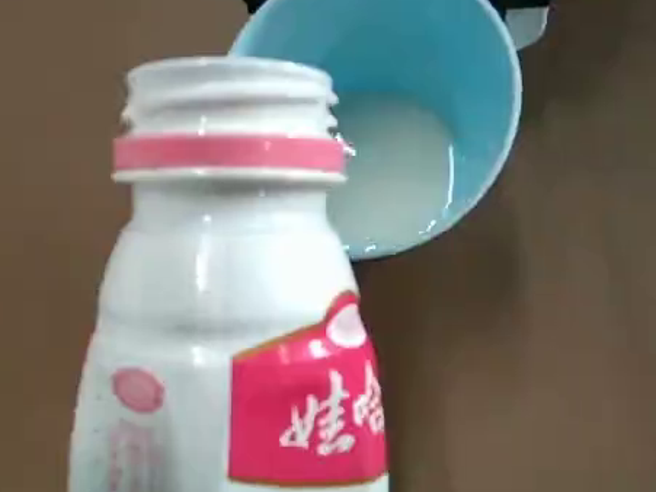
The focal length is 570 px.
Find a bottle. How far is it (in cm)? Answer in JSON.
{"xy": [229, 476], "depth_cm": 8.4}
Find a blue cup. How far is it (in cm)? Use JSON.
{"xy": [399, 28], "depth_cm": 16.0}
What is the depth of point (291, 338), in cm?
8.6
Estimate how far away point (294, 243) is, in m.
0.09
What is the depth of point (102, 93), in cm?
25.0
